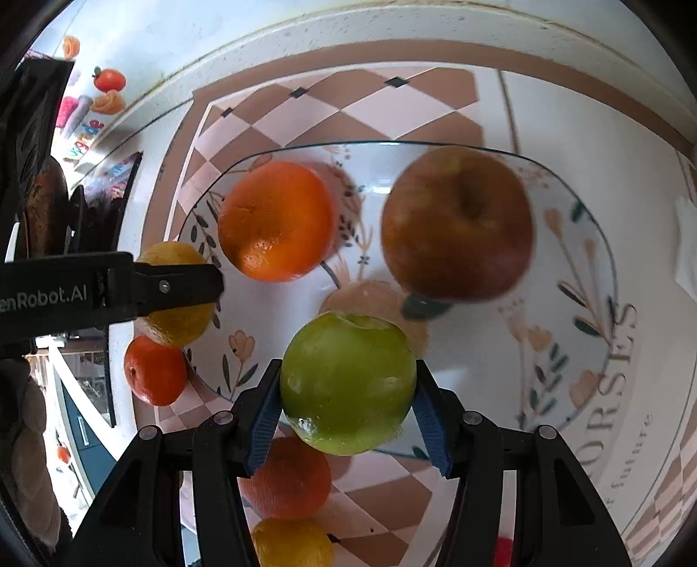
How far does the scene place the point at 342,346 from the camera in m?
0.09

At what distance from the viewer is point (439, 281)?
0.299 ft

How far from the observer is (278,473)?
11.9cm

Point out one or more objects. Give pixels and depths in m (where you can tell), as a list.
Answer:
- yellow lemon (292,542)
- green apple (347,384): 0.083 m
- smaller tangerine (155,371): 0.161 m
- dark orange (287,479): 0.117 m

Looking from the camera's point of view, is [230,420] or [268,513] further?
[268,513]

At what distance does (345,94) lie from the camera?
0.547 feet

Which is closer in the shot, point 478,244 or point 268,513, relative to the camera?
point 478,244

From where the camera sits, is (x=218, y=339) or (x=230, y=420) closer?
(x=230, y=420)

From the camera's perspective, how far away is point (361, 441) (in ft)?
0.29

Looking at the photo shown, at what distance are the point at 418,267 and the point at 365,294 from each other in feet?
0.19

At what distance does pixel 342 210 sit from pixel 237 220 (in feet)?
0.21

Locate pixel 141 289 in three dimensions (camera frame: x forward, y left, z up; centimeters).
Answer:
(8.0, 7.7, 0.3)

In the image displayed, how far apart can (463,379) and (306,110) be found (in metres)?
0.22

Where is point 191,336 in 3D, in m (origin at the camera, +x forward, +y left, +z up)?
(0.119, 0.078, -0.020)

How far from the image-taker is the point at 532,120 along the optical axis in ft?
0.41

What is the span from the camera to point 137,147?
0.27 meters

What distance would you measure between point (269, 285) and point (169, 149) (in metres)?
0.24

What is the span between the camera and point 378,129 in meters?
0.16
